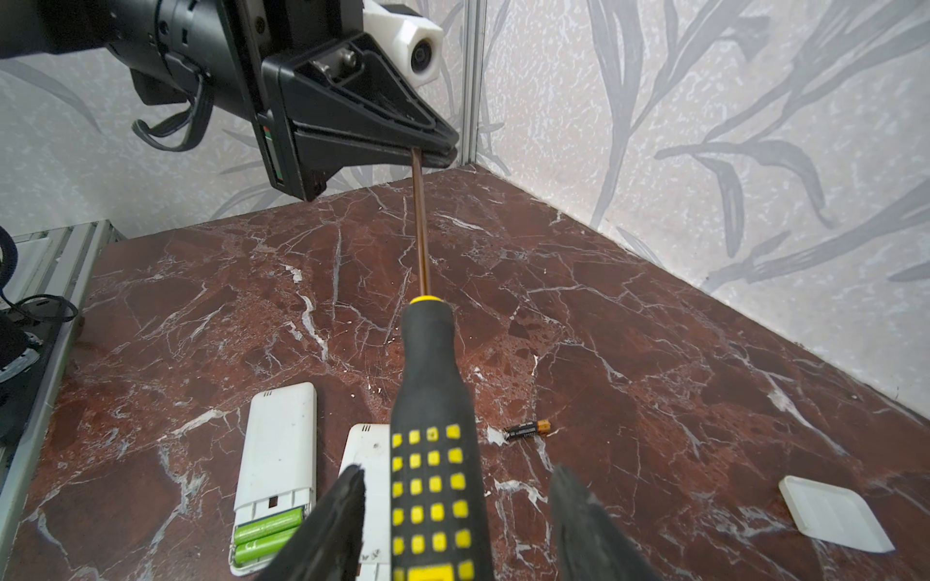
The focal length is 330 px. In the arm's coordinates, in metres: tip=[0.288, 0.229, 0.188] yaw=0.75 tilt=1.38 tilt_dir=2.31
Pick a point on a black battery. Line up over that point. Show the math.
Black battery: pixel (525, 430)
Spot straight below the gripper: (449, 480)
Error right in the image ≈ 0.073 m
Error up in the image ≈ 0.115 m
Image right, in the arm's axes = (cos(yaw), sin(yaw)) = (cos(0.75), sin(0.75)) = (0.732, 0.682)
Image up, in the arm's axes = (-sin(yaw), cos(yaw)) = (-0.682, 0.732)
Move = error right × image right + error up × image up = 0.073 × (0.732, 0.682) + 0.115 × (-0.682, 0.732) = (-0.025, 0.134) m
New position = tip + move = (0.288, 0.229) + (-0.025, 0.134) = (0.263, 0.363) m
Length of the move = √((-0.025)² + 0.134²) = 0.136 m
Lined up before moving (within 0.02 m)? 0.136 ≥ 0.02, so no
